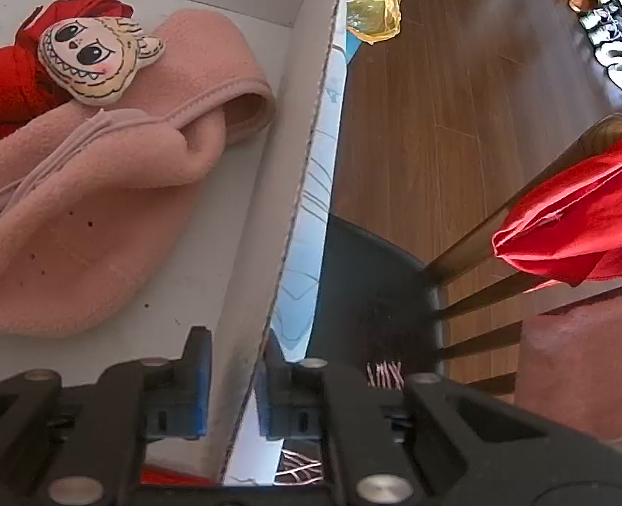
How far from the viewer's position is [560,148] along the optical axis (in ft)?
5.032

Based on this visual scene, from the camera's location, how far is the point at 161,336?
0.737 feet

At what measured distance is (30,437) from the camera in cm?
6.6

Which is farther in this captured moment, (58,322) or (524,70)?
(524,70)

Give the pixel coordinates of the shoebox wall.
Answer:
(300,160)

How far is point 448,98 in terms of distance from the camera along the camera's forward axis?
1.448 meters

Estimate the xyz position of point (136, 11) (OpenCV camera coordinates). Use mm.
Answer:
(-106, -150, 290)

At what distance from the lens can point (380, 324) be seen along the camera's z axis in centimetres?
69.0

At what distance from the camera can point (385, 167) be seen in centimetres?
126.6

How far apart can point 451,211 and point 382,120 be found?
0.964 feet

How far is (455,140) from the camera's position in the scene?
4.533 ft

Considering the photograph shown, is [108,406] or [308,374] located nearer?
[108,406]

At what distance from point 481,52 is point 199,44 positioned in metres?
1.598

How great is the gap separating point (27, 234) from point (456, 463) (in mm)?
161

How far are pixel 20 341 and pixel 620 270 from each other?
1.548 feet

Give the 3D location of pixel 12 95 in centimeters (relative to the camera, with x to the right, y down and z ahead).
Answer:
(-12.8, -6.8, 19.4)

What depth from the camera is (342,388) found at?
89mm

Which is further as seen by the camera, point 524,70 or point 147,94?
point 524,70
